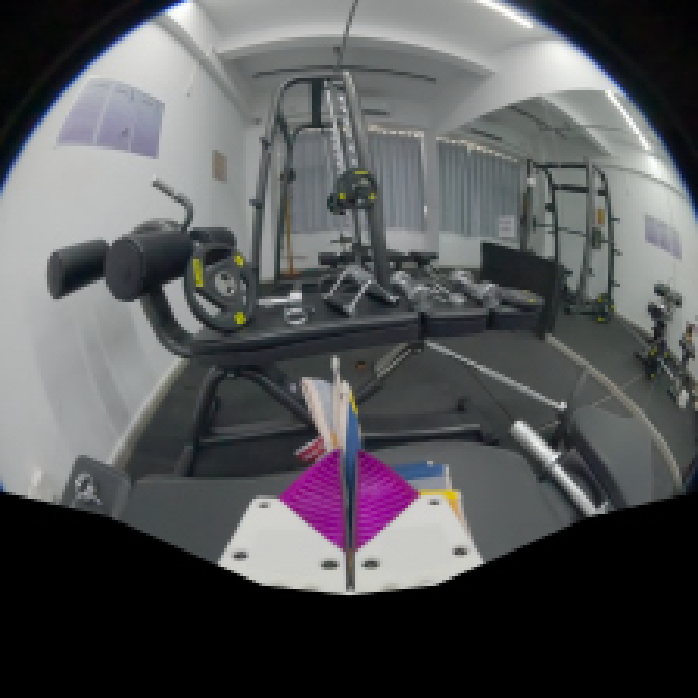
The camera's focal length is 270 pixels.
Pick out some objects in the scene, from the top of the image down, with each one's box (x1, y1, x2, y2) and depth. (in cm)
1. gray curtain: [290, 131, 424, 234]; 384.9 cm
2. gray curtain: [439, 143, 524, 237]; 416.4 cm
3. black weight plate: [184, 243, 256, 333]; 67.0 cm
4. black weight plate: [499, 287, 545, 312]; 76.8 cm
5. black weight bench: [140, 290, 536, 477]; 67.8 cm

